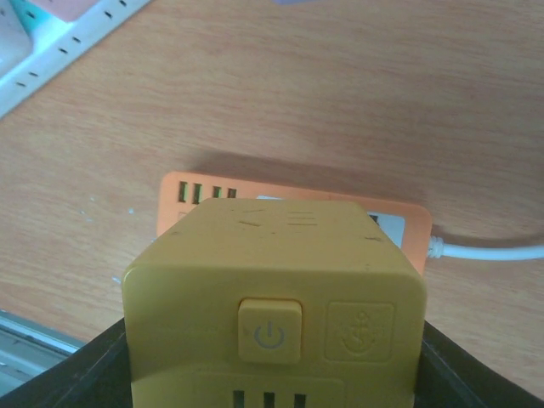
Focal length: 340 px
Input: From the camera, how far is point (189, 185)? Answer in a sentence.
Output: In camera coordinates, point (189, 185) has a depth of 7.9 inches.
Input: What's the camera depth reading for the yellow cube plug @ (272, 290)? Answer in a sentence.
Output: The camera's distance to the yellow cube plug @ (272, 290) comes out to 2.8 inches.
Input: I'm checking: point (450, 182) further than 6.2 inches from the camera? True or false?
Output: true
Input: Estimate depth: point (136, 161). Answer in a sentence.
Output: Point (136, 161) sits 9.5 inches from the camera.
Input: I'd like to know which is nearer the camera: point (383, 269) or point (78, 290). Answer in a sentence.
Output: Measured from the camera, the closer of point (383, 269) and point (78, 290) is point (383, 269).
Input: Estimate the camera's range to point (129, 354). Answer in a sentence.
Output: From where the picture was taken, point (129, 354) is about 2.8 inches away.
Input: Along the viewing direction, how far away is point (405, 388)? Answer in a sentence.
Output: From the lens, point (405, 388) is about 2.8 inches away.
